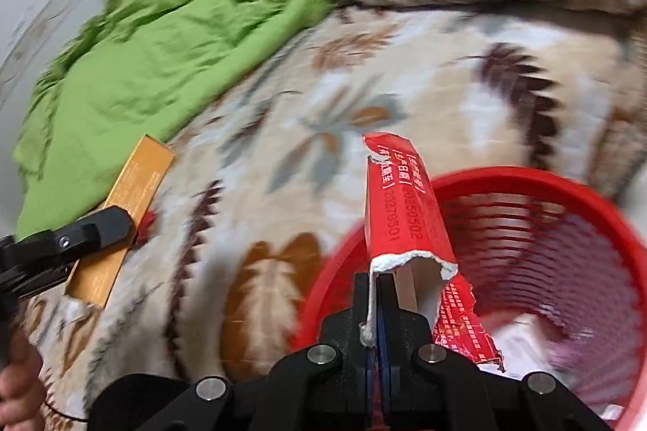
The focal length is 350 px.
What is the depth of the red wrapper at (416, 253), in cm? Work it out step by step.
Physical size: about 2.8 cm
Edges: (369, 273), (448, 241)
Size in pixels = sqrt((448 - 369)^2 + (273 - 241)^2) = 85 px
Depth = focal length * physical size / size in pixels = 350 * 2.8 / 85 = 11.5 cm
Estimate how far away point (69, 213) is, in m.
0.655
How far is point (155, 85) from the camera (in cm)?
69.2
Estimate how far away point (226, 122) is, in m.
0.549
